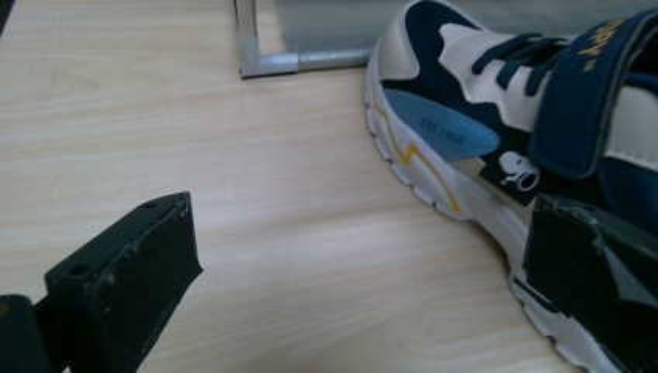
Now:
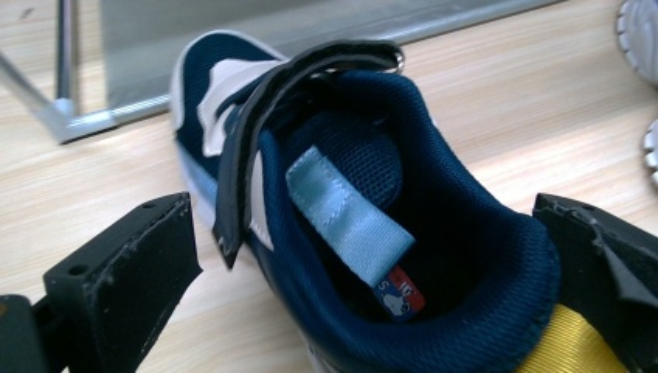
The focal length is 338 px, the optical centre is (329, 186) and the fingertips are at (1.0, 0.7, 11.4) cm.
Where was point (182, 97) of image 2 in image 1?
[411, 50]
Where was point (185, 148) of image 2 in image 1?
[416, 96]
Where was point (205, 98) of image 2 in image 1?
[443, 53]
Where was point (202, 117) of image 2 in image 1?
[449, 69]
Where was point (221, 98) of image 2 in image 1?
[469, 54]
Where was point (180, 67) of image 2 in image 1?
[403, 23]
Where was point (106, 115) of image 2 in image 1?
[293, 59]
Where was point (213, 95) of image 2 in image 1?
[453, 51]
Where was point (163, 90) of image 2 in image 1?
[347, 47]
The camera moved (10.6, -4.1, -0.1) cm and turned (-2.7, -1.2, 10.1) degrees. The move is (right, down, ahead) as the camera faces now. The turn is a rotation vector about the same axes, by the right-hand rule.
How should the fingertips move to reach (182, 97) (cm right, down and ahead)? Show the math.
Match in image 1: (411, 50)
Lens distortion: small
With the camera's turn undone = (411, 50) rotated by (2.7, 1.2, -10.1) degrees = (393, 17)
Parallax in x = 393 − 182 = 211 px
Pixels from centre = 393 − 329 = 64 px
Depth = (focal length × move right − pixels from centre × move ahead) / parallax = (338 × 10.6 − 64 × (-0.1)) / 211 = (3582.8 − (-6.4)) / 211 = 3589.2 / 211 = 17.0 cm
Right of the camera = (x − centre x) × depth / focal length = (182 − 329) × 17.0 / 338 = -7.4 cm
Down from the camera = (y − centre y) × depth / focal length = (97 − 186) × 17.0 / 338 = -4.5 cm
Offset = (right, down, depth) − fingertips = (-7.4, -4.5, 17.0) − (1.0, 0.7, 11.4) = (-8.4, -5.2, 5.6) cm
Between the fingers? no
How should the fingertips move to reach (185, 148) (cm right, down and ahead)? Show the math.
Match in image 1: (416, 96)
Lens distortion: small
With the camera's turn undone = (416, 96) rotated by (2.7, 1.2, -10.1) degrees = (406, 63)
Parallax in x = 406 − 185 = 221 px
Pixels from centre = 406 − 329 = 77 px
Depth = (focal length × move right − pixels from centre × move ahead) / parallax = (338 × 10.6 − 77 × (-0.1)) / 221 = (3582.8 − (-7.7)) / 221 = 3590.5 / 221 = 16.2 cm
Right of the camera = (x − centre x) × depth / focal length = (185 − 329) × 16.2 / 338 = -6.9 cm
Down from the camera = (y − centre y) × depth / focal length = (148 − 186) × 16.2 / 338 = -1.8 cm
Offset = (right, down, depth) − fingertips = (-6.9, -1.8, 16.2) − (1.0, 0.7, 11.4) = (-7.9, -2.5, 4.8) cm
Between the fingers? no
